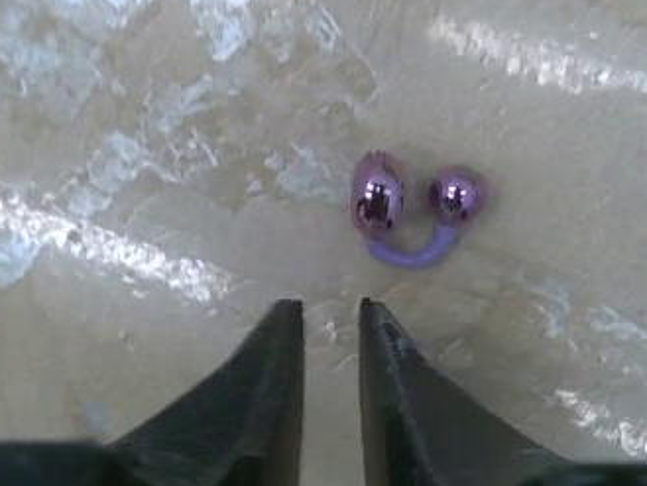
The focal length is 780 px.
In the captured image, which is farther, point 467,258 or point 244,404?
point 467,258

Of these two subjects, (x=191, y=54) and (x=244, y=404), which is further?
(x=191, y=54)

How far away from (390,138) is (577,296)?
0.05 metres

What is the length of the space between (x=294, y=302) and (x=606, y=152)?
0.247ft

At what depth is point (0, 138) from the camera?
0.19 metres

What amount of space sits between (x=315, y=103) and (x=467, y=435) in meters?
0.11

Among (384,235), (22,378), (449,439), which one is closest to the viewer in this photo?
(449,439)

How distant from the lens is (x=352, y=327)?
17.9 cm

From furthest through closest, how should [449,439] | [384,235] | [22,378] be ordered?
[22,378] > [384,235] > [449,439]

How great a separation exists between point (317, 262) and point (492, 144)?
47mm

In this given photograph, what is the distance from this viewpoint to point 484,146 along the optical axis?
0.553 ft

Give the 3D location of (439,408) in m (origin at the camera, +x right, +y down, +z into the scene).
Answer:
(0.014, 0.020, 0.092)

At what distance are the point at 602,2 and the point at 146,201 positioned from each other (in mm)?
112

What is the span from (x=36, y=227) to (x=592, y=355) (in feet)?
0.44

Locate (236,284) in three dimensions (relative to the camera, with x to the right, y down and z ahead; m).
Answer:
(-0.020, 0.010, 0.183)

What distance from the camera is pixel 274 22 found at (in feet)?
0.57

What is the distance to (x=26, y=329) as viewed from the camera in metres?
0.20

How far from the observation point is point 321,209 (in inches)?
6.96

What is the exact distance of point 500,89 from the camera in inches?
6.55

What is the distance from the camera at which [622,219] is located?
0.17 metres

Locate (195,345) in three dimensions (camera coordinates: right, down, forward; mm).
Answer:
(-31, 24, 187)

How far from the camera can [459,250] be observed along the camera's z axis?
0.565ft
